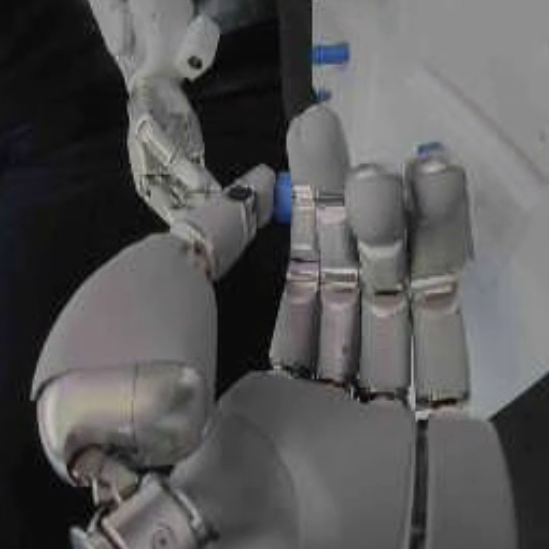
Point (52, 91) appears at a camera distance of 93.1 cm.
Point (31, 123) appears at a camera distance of 101.8 cm.
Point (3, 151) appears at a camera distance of 109.6 cm.
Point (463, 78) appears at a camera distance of 12.3 cm.
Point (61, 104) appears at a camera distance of 98.4 cm.
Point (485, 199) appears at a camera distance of 13.1 cm.
